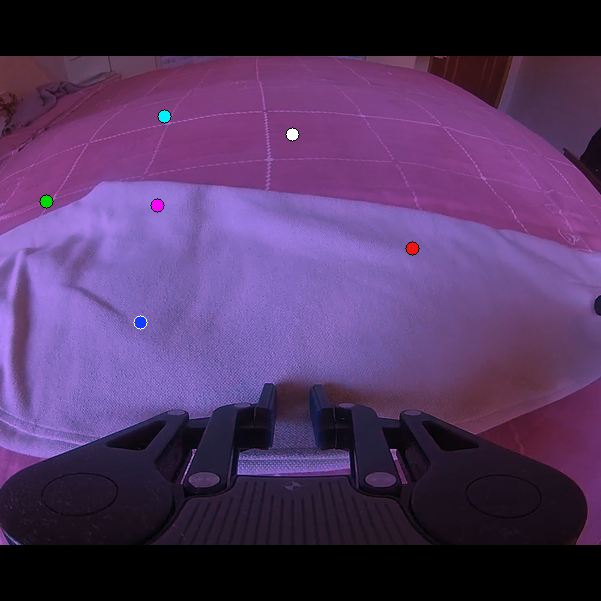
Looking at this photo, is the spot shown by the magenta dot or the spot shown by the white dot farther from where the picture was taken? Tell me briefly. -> The spot shown by the white dot is further.
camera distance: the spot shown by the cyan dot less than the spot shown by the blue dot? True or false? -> false
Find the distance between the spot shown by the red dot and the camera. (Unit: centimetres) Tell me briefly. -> It's roughly 22.6 cm from the lens.
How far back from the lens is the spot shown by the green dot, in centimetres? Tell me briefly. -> I'd say 28.7 cm.
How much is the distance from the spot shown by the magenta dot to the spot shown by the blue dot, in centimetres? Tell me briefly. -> Around 12.1 cm, point to point.
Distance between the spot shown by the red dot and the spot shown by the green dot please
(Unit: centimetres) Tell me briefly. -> Around 44.9 cm, point to point.
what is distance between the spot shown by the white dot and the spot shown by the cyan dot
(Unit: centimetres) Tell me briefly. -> My estimate is 24.0 cm.
